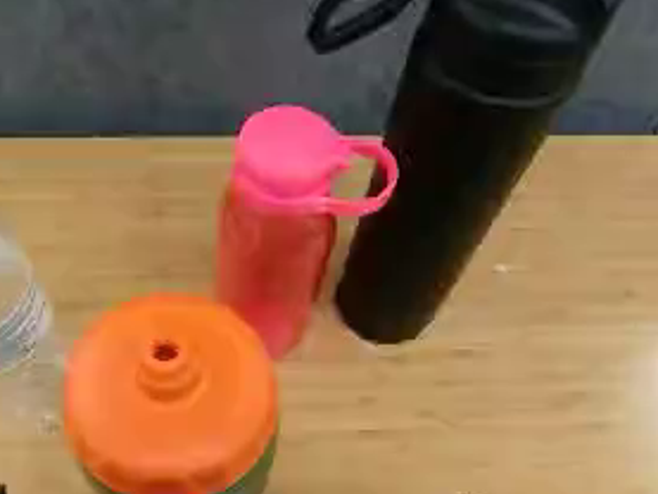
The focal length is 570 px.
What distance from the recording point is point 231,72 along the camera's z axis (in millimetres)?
520

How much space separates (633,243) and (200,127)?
38.8 cm

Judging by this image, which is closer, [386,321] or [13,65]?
[386,321]

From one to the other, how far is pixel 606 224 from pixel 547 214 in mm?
50

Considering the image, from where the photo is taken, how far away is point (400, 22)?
0.518m

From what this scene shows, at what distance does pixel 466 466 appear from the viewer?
38.2 cm

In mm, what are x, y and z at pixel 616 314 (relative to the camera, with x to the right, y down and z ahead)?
(220, 57, 485)

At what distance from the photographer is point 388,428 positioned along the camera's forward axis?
389mm

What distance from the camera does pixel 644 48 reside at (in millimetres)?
581

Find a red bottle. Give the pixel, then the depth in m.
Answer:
(276, 238), 0.305 m

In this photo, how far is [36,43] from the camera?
18.30 inches

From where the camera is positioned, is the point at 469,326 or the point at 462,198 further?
the point at 469,326

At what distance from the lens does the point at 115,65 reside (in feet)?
1.615

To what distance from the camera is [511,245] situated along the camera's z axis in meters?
0.511

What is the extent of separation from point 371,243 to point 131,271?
0.190m

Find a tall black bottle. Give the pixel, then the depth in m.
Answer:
[469, 122], 0.280 m

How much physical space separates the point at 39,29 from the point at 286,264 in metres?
0.302

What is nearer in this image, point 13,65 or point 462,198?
point 462,198

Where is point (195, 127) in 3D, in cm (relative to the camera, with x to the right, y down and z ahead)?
(-12.7, -11.0, 55.3)
